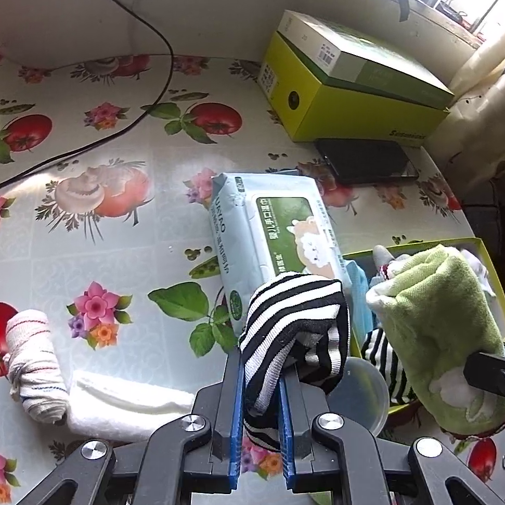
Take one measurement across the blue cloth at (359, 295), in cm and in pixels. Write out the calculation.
True size ≈ 6.9 cm
Edge pixels: (356, 263), (364, 339)
Apparent size = √((364 − 356)² + (339 − 263)²) = 76 px
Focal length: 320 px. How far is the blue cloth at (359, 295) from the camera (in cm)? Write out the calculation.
Depth = focal length × true size ÷ apparent size = 320 × 6.9 ÷ 76 = 29.1 cm
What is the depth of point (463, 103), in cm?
42.2
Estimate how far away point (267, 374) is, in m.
0.103
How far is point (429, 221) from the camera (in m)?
0.411
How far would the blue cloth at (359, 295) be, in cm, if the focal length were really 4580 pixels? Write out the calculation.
Depth = focal length × true size ÷ apparent size = 4580 × 6.9 ÷ 76 = 415.8 cm
